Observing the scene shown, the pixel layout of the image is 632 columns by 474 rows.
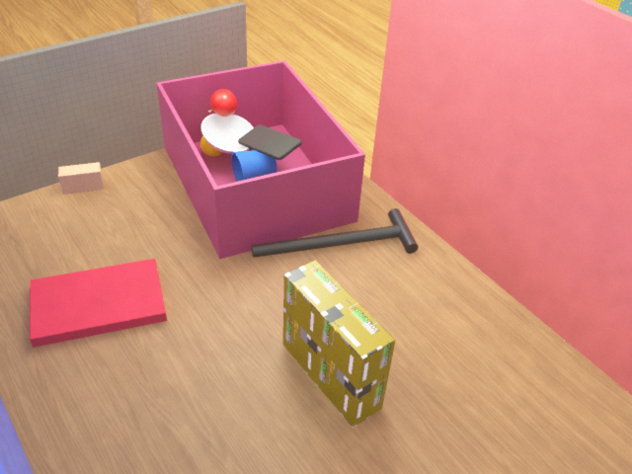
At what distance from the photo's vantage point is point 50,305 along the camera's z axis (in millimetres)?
1157

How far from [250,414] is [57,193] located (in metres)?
0.690

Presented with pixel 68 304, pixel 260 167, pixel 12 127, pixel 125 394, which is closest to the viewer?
pixel 125 394

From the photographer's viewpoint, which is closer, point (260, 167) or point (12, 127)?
point (260, 167)

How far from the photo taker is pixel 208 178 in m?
1.202

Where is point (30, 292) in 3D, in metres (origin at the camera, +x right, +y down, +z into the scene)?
(-0.502, 0.098, 1.177)

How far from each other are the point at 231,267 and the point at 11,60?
2.231 ft

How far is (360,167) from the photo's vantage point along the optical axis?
4.249 feet

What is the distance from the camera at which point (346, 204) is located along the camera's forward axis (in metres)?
1.345

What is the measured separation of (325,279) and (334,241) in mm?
298

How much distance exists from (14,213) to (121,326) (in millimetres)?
409

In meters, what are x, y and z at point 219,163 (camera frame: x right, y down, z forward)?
(-0.218, -0.167, 1.517)

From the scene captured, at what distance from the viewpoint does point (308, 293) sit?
100.1 centimetres

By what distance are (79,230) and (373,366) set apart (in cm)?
70.2

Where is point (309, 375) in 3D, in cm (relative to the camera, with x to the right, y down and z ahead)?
(-1.0, 22.7, 109.6)

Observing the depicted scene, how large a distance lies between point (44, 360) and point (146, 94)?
814mm

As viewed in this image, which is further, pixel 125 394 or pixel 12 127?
pixel 12 127

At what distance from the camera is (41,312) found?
114.5 centimetres

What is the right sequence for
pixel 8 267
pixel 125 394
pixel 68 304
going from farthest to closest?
pixel 8 267 > pixel 68 304 > pixel 125 394

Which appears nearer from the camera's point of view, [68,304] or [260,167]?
[68,304]

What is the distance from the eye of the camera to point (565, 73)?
1374mm

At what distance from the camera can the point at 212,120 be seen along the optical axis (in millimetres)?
1502

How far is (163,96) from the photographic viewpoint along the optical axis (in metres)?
1.407
